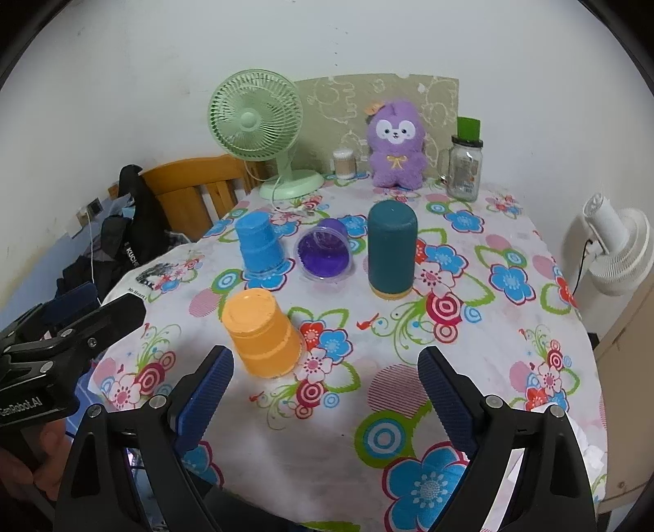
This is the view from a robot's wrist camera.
Pushing the green cap at (469, 128) from its left side in the image, would it travel toward the middle or the edge of the photo? The edge.
Counting items across the picture from one side, which side, right or left, should you count from for the purple plush toy to be counted before the blue cup at (262, 252)? Right.
If this image were rotated a full 360 degrees, on which side of the orange cup at (264, 337) would the green cap at (469, 128) be, right or left? Right.
With two side-by-side cameras at this spot, which would have the bigger pixel offset between views: the purple cup at (323, 253) or the orange cup at (264, 337)? The orange cup.
If the purple plush toy were moved slightly leftward in the frame, would it get farther from the green fan in the image? No.
Suppose both were swapped for identical balls at the same spots. Which ball would appear tinier, the orange cup at (264, 337) or the green fan? The green fan.
